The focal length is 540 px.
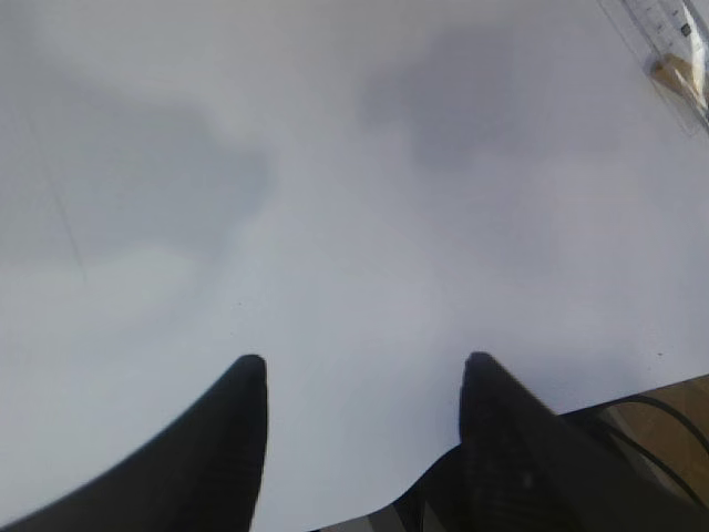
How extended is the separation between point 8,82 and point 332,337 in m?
0.18

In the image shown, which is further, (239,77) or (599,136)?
(599,136)

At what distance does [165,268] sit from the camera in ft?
0.82

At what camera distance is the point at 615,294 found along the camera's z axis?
29.7cm

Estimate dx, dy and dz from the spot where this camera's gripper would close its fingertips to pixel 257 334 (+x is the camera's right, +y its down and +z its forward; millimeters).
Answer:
(-49, 10, 142)

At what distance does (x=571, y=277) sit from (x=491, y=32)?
132 millimetres

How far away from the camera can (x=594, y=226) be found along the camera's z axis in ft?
0.95

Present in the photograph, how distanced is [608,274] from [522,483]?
0.785ft

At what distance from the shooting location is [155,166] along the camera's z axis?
0.798ft

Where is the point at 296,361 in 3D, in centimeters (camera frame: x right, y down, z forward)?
(-2.8, 5.6, 26.8)

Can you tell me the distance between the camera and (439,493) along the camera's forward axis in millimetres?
294

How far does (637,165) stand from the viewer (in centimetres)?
28.9

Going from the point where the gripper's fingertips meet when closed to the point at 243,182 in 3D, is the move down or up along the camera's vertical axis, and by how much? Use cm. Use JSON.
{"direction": "up", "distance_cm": 6.2}

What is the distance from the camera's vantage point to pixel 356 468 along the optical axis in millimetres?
282

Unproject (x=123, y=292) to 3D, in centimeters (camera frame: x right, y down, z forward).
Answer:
(-10.4, 2.0, 24.8)

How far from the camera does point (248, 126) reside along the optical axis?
0.25 m

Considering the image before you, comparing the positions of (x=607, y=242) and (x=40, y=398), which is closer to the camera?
(x=40, y=398)

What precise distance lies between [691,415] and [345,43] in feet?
0.98

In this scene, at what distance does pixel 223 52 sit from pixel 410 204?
110mm

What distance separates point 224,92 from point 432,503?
23.5cm

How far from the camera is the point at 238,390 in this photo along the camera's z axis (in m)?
0.10

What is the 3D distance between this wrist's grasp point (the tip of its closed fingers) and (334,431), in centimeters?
16.8

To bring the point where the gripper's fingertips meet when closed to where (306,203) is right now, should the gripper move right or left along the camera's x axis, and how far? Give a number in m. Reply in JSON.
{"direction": "left", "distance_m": 0.025}

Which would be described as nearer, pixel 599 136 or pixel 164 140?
pixel 164 140

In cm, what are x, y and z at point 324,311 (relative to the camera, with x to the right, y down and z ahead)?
(-1.5, 3.2, 26.7)
